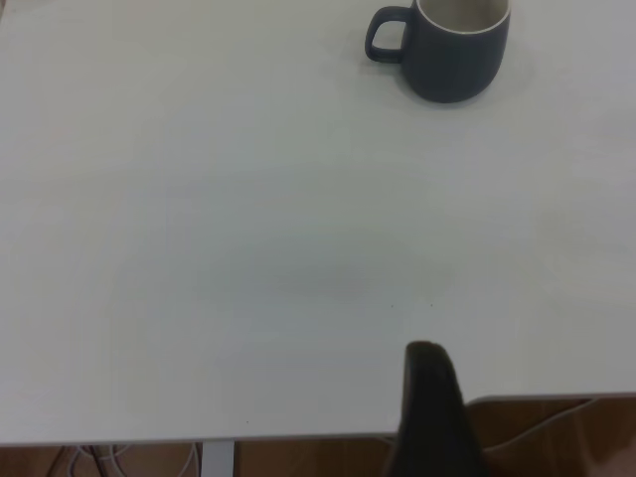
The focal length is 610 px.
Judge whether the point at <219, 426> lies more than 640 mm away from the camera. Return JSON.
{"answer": false}
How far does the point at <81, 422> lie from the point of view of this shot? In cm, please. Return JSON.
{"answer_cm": 44.8}
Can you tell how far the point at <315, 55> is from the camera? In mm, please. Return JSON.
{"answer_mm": 597}
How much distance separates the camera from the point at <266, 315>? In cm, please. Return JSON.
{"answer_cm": 48.0}
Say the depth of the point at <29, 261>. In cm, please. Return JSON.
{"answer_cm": 50.6}
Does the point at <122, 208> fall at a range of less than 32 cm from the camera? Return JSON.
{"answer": false}
